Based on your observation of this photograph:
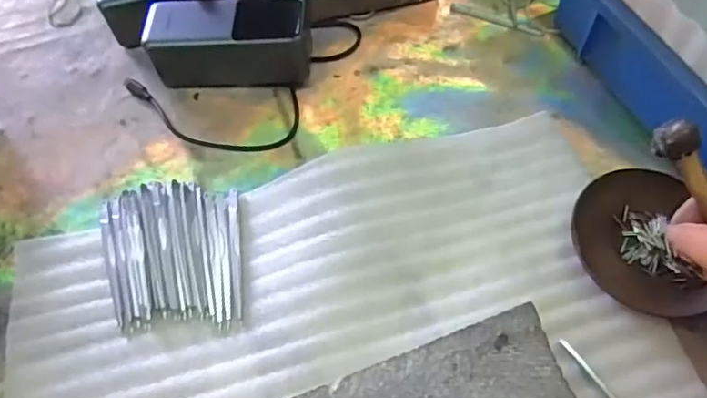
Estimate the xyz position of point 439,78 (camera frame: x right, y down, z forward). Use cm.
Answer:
(7.8, -10.7, 49.4)

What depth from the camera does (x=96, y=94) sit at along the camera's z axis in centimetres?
50.0

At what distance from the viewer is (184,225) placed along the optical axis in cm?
42.0

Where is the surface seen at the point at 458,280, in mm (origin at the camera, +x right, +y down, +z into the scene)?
(76, 59, 398)

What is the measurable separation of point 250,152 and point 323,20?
0.500ft

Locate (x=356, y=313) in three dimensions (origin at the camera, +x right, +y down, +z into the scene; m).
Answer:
(0.003, 0.079, 0.382)

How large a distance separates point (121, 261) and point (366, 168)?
0.19 meters

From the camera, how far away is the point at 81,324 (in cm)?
39.1

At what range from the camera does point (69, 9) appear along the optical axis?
1.816 feet

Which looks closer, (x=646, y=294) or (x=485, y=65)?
(x=646, y=294)

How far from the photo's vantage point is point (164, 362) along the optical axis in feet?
1.24

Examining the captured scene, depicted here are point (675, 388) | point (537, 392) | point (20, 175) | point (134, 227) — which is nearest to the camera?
point (537, 392)

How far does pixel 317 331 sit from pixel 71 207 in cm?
22.3

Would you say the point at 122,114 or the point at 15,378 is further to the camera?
the point at 122,114

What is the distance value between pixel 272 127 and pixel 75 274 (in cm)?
18.6

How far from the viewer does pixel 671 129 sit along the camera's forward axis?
1.055 ft

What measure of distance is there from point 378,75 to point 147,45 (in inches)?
7.58

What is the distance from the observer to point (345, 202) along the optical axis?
1.361ft

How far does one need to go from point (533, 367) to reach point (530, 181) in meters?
0.17

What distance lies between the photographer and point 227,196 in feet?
1.42

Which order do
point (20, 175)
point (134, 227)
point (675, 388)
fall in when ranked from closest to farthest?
point (675, 388) < point (134, 227) < point (20, 175)

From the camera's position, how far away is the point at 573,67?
49.3 centimetres

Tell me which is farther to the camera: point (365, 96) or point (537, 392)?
point (365, 96)
